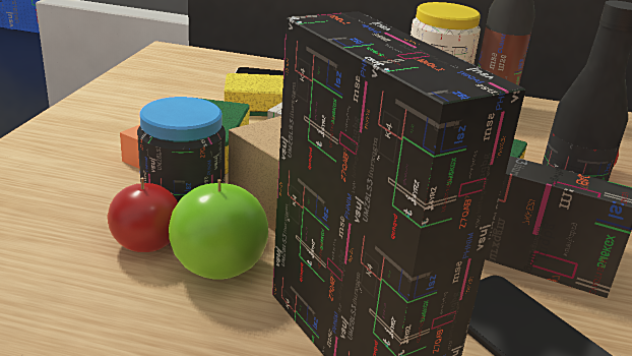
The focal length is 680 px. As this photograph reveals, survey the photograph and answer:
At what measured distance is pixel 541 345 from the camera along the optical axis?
0.517 metres

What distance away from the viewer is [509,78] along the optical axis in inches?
36.27

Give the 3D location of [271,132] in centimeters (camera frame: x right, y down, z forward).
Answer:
(-4.3, -4.4, 66.0)

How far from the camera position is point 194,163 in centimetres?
61.9

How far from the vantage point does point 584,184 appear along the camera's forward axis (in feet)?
1.898

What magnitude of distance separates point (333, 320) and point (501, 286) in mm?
181

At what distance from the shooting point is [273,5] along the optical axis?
123.2cm

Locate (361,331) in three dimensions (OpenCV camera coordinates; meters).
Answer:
(0.030, 0.101, 0.446)

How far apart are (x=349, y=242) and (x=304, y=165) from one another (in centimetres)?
6.7

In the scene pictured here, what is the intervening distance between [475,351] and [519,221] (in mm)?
138

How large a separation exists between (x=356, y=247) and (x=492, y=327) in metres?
0.168

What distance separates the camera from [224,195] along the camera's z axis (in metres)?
0.549

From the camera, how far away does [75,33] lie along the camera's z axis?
2311 millimetres

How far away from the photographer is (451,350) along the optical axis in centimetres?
44.3

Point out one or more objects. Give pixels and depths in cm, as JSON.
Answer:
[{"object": "box", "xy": [386, 202], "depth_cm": 39.4}, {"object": "bottle", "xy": [510, 20], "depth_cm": 88.5}, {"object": "jar", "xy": [181, 144], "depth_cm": 61.0}]
